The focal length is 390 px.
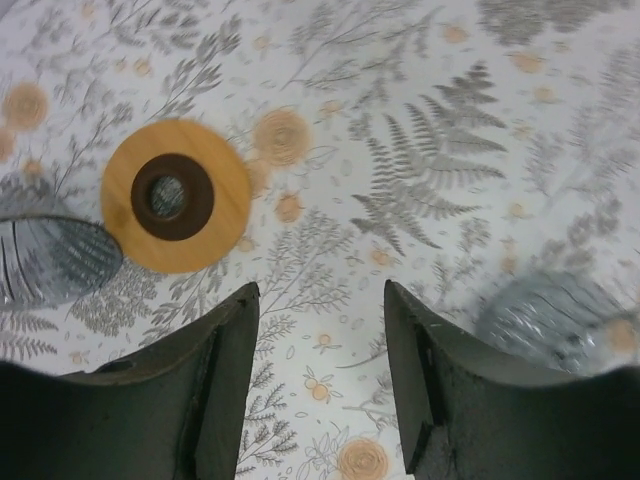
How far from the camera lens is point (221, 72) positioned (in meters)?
0.311

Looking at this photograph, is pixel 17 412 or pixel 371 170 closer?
pixel 17 412

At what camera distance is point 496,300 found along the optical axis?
29.7cm

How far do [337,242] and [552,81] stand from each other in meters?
0.202

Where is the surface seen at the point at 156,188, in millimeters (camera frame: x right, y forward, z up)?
(-132, 305, 41)

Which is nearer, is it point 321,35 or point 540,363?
point 540,363

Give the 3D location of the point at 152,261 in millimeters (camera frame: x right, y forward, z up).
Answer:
(-137, 309, -16)

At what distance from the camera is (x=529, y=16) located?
29.1cm

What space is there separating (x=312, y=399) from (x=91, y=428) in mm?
268

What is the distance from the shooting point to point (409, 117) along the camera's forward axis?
0.984 feet

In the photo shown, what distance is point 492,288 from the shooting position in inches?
11.71

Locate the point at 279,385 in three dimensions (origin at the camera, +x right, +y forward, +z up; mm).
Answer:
(-37, 313, -116)

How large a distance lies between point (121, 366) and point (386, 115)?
0.268 metres

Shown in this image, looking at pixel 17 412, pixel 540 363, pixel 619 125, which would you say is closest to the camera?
pixel 17 412

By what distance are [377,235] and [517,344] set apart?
219 mm

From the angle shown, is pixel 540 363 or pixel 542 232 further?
pixel 542 232

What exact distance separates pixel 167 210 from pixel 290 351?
0.146 metres

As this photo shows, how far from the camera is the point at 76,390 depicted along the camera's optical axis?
0.202 feet

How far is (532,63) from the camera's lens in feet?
0.955

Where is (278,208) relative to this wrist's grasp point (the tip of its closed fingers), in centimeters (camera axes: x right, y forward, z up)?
(-3.5, 16.1, 4.5)

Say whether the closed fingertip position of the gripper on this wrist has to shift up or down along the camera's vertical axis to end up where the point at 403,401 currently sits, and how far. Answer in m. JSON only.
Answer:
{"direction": "down", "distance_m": 0.028}

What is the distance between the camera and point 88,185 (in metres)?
0.323

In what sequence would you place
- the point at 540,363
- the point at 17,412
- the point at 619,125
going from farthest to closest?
the point at 619,125 > the point at 540,363 > the point at 17,412

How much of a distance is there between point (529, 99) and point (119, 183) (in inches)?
12.68

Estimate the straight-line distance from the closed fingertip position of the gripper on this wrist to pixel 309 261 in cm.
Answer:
16.0

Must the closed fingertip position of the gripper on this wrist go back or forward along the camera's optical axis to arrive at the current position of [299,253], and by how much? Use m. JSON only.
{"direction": "forward", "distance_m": 0.160}

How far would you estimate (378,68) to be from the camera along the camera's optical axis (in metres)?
0.301
